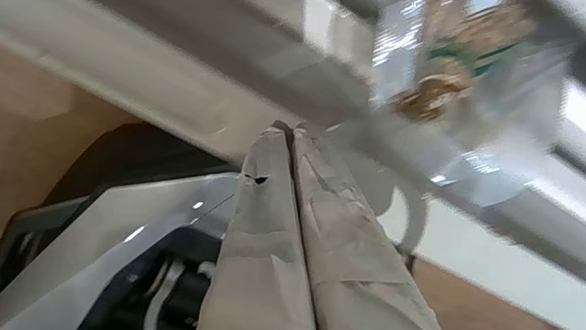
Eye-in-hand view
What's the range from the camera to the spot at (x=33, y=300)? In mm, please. 618 millimeters.
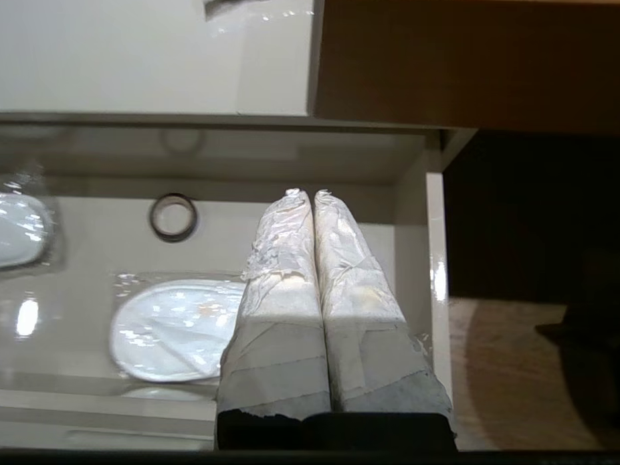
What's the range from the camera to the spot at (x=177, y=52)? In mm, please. 400 millimeters.
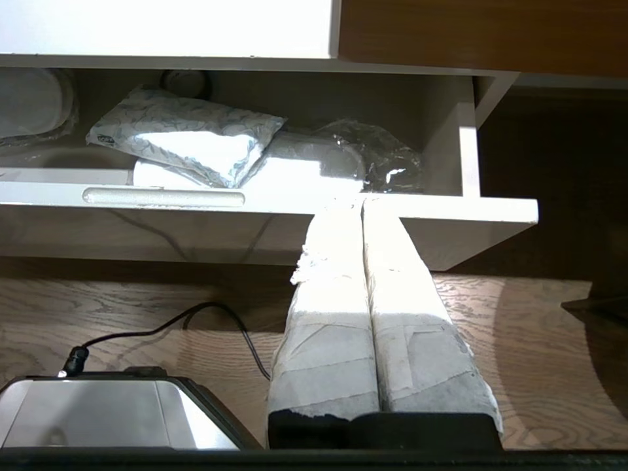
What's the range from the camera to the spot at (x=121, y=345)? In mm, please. 856 millimeters.
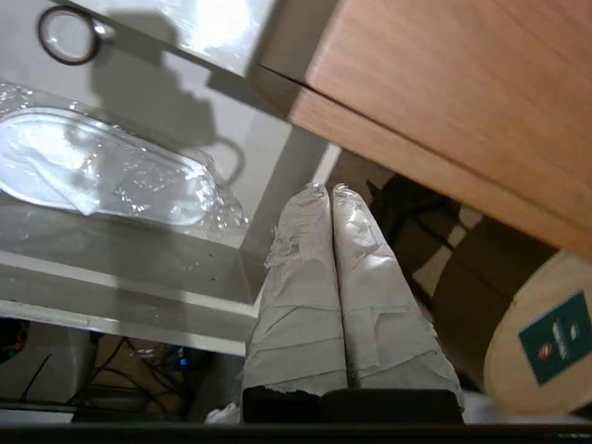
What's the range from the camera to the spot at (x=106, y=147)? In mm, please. 487 millimeters.
